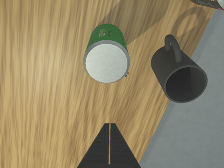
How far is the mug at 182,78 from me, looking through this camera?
14 inches
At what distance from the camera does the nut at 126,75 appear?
16 inches
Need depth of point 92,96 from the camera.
17 inches
